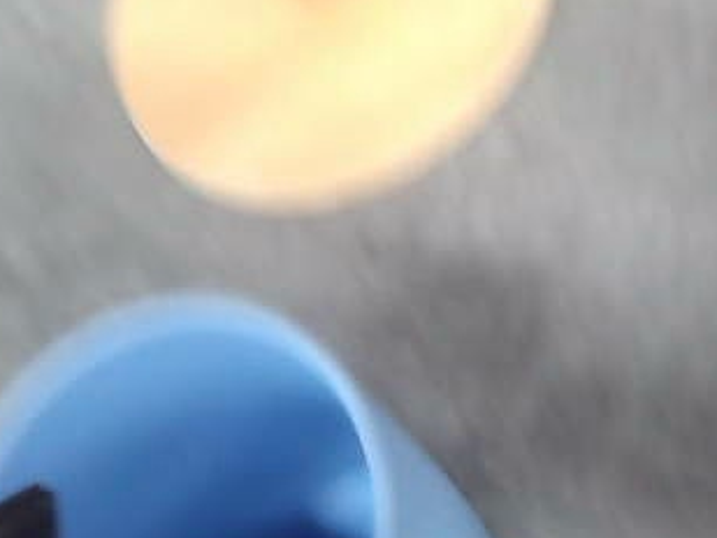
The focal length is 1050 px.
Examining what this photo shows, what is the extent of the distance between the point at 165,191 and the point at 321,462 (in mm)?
116

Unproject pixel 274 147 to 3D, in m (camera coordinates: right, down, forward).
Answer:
(-0.025, -0.037, 0.319)

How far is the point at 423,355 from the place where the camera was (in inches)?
11.29

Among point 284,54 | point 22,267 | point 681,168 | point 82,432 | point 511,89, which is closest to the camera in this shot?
point 82,432

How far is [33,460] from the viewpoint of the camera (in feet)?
0.67

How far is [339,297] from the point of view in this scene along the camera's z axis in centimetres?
30.3

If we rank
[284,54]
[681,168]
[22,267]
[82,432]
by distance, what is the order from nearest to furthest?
1. [82,432]
2. [681,168]
3. [284,54]
4. [22,267]

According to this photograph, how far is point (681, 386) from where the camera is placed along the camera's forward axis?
257mm

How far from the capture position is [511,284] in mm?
284

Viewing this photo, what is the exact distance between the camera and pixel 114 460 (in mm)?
220

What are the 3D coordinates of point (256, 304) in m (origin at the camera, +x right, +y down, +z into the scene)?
(-0.030, 0.011, 0.313)

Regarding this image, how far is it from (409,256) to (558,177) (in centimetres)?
4.8

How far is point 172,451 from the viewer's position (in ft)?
0.76

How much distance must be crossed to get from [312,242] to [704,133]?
116 mm

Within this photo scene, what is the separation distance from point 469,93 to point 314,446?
0.11 meters

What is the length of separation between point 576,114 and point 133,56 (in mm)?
149

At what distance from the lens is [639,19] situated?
0.29 m

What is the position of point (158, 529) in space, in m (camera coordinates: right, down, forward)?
(-0.044, 0.058, 0.237)

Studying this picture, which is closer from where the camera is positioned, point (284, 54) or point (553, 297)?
point (553, 297)

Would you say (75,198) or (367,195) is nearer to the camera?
(367,195)

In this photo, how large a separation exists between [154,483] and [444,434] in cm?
8.1

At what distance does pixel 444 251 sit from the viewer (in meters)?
0.29

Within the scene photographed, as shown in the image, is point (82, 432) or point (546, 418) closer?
point (82, 432)
